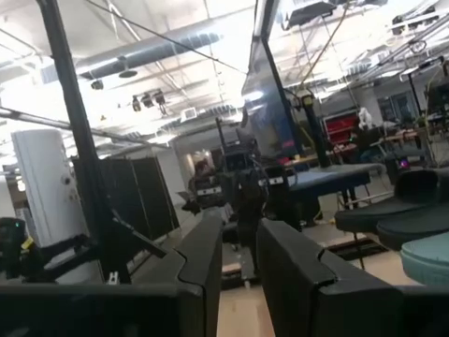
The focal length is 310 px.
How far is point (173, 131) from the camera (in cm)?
519.8
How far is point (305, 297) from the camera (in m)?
0.07
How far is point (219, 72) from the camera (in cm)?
487.3
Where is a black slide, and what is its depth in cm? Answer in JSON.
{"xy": [421, 187], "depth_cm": 43.5}
